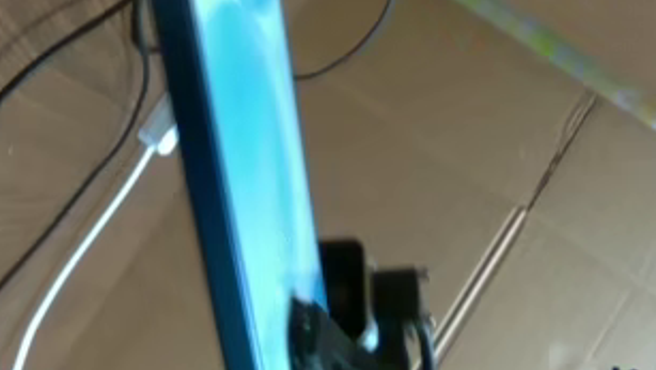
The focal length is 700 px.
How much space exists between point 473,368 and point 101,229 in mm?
594

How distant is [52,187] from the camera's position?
48.3 centimetres

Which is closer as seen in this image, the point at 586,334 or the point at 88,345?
the point at 88,345

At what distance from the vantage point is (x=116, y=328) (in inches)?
38.52

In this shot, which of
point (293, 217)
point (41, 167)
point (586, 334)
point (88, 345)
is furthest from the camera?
point (586, 334)

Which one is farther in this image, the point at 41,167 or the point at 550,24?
the point at 550,24

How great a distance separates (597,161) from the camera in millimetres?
1078

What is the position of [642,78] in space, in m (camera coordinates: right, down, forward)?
(0.445, -0.153, 1.016)

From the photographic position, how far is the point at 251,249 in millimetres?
134

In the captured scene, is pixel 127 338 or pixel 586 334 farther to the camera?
pixel 586 334

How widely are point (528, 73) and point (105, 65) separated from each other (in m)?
0.79

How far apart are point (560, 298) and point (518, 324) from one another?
7.5cm

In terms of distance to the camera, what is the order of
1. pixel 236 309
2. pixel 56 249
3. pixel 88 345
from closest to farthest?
1. pixel 236 309
2. pixel 56 249
3. pixel 88 345

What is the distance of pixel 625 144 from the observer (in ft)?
3.56

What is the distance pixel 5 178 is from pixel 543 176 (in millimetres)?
845

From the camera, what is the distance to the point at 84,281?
76.4 centimetres

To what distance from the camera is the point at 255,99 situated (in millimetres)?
144

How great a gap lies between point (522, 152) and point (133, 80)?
2.340ft

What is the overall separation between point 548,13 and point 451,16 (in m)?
0.14

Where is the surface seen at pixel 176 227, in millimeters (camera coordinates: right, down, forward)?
(-223, 62, 1003)

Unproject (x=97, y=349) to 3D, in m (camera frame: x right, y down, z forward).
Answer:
(-0.330, 0.234, 0.973)

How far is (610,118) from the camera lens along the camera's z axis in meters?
1.08

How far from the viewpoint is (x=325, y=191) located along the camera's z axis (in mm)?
1033
